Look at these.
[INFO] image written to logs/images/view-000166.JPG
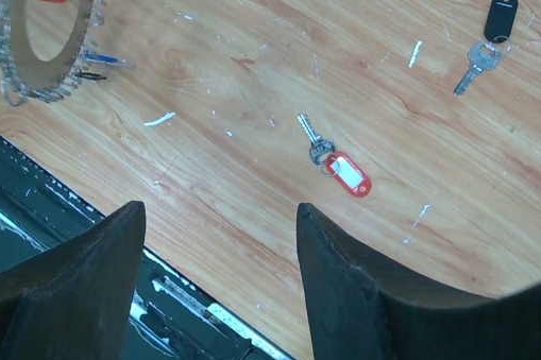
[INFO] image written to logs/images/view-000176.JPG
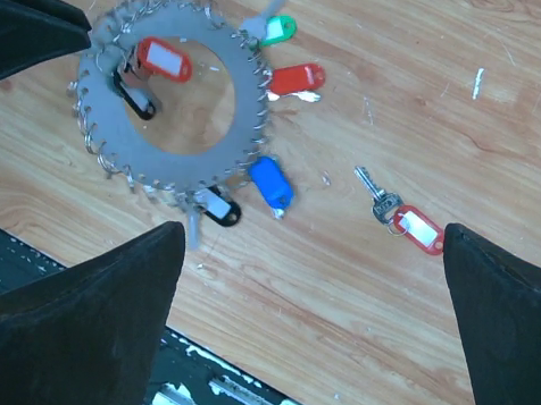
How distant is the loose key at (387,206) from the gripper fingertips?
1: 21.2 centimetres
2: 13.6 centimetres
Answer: 1
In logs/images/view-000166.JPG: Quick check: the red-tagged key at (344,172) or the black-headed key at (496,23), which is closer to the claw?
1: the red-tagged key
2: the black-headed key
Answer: 1
